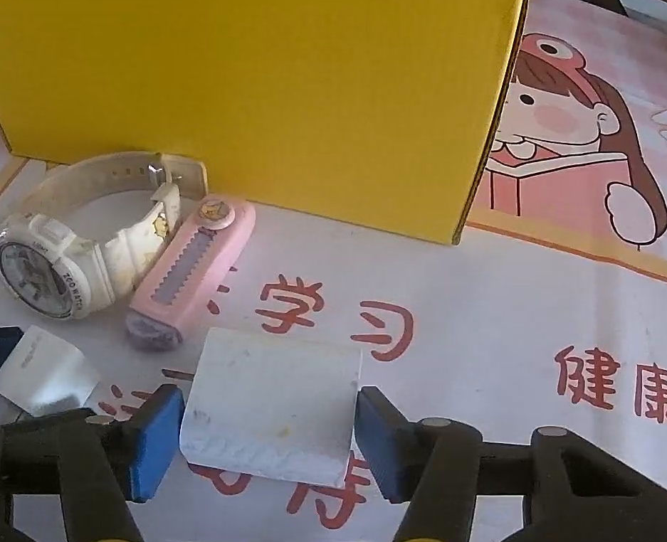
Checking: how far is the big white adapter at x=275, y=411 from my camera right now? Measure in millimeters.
Close to 131 millimeters.
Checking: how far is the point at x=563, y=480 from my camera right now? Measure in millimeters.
Close to 74 millimeters.
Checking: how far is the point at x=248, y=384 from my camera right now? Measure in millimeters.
Close to 135 millimeters.
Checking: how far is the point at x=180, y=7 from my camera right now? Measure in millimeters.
Close to 160 millimeters.
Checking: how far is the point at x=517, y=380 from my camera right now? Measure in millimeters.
Close to 190 millimeters.
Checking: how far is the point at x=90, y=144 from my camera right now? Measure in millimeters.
Close to 228 millimeters.
